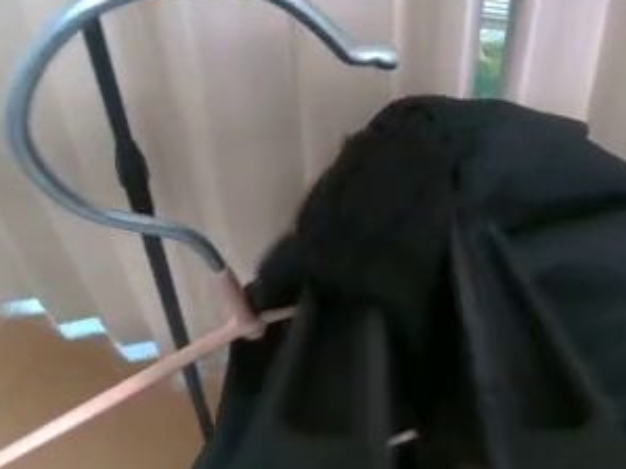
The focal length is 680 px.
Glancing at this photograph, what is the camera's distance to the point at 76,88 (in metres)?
1.042

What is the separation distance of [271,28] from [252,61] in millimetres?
60

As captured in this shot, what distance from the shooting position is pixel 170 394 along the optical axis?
1545mm

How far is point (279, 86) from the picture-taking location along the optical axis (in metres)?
0.905

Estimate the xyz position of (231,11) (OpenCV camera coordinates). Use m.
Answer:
(-0.102, -0.279, 0.860)

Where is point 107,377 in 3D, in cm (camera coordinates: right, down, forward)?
(-47.2, 33.4, 157.8)

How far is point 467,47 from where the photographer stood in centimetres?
74.9

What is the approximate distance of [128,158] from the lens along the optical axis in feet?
2.968

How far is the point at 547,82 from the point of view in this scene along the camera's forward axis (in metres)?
0.753

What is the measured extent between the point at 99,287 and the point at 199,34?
718 millimetres

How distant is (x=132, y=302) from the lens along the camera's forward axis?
4.670 ft

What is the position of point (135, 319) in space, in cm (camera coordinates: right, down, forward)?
(-38.2, 18.5, 147.6)

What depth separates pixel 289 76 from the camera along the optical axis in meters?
0.890

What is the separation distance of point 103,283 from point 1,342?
0.435 meters

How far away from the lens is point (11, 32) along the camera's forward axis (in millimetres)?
1040

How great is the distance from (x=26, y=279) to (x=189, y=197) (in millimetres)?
660

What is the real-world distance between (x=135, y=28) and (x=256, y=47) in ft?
0.565
